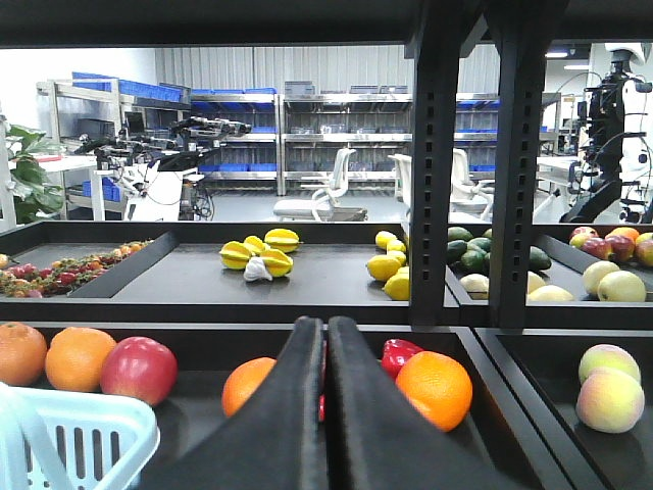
(1) To tap the translucent handle on the edge farthest from the gripper, which edge should the gripper aim for, left or right as seen by the camera?
Solution: left
(2) Shifting the gripper to the camera's left: is that moving closer to the translucent handle?
Solution: yes
(3) If this photo were rotated 180 degrees, would the basket @ (92, 441) end up right of centre?
Solution: yes
(4) If the gripper is at the image centre, which way, right or left, must it move in the image to reach the basket @ (92, 441)?
Solution: left
